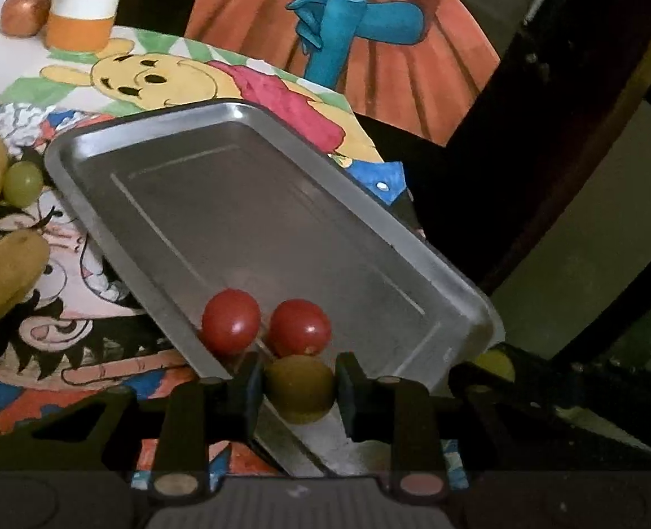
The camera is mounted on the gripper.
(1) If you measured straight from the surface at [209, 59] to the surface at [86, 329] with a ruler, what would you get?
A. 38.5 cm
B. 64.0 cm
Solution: A
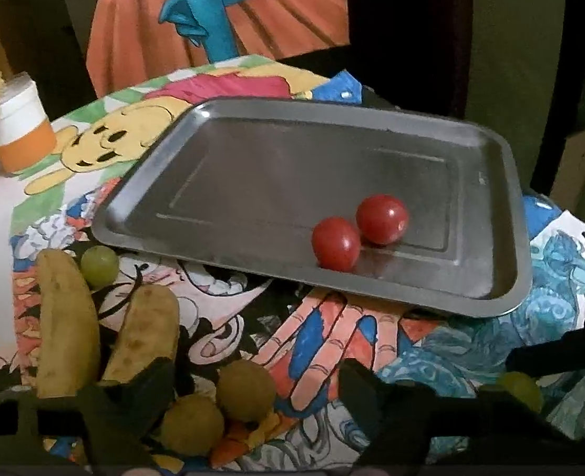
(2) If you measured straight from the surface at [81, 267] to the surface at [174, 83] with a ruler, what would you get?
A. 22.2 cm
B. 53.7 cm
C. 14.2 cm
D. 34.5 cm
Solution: D
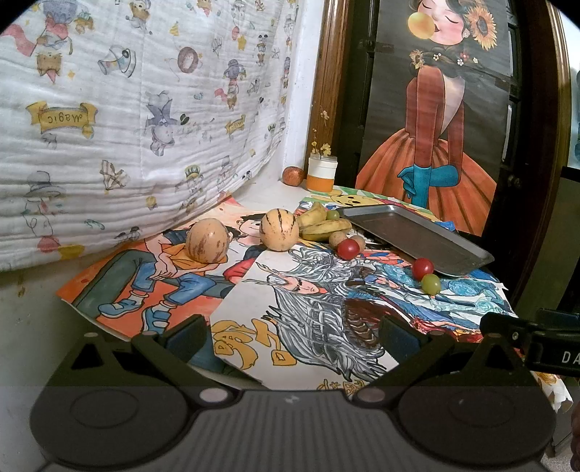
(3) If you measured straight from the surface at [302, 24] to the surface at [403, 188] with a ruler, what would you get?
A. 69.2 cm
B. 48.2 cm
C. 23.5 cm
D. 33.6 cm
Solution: A
